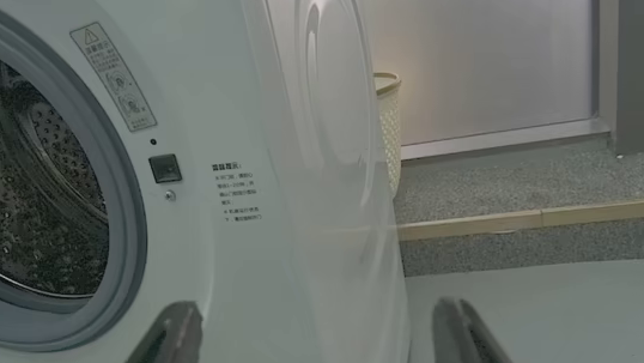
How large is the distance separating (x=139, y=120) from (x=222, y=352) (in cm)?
20.8

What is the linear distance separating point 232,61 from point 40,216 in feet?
1.663

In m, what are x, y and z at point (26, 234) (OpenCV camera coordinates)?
(-0.375, 0.066, 0.743)

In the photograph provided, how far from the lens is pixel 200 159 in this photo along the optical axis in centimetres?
43.9

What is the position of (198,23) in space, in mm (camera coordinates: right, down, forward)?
(-83, -105, 403)

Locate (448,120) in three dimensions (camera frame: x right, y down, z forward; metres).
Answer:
(0.305, -0.148, 1.472)

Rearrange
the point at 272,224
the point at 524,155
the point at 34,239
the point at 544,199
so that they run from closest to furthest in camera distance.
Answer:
the point at 272,224 → the point at 34,239 → the point at 544,199 → the point at 524,155

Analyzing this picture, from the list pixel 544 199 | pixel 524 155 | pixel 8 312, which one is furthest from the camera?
pixel 524 155

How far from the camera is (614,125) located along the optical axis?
1.254 meters

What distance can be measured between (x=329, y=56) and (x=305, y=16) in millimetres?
72

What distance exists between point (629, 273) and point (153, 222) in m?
0.907

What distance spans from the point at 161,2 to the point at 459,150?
112.1 cm

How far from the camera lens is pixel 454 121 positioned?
4.820ft

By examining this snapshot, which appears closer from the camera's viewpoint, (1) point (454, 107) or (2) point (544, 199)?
(2) point (544, 199)

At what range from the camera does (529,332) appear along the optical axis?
0.959m

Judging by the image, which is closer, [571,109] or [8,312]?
[8,312]

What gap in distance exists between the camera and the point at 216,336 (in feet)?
1.642

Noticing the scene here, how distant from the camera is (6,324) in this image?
58.3 cm

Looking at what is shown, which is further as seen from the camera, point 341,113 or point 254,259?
point 341,113

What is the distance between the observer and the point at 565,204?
3.635 feet

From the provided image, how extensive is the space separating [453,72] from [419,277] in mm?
523

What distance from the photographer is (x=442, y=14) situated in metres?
1.384

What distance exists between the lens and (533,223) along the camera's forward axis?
1111 mm
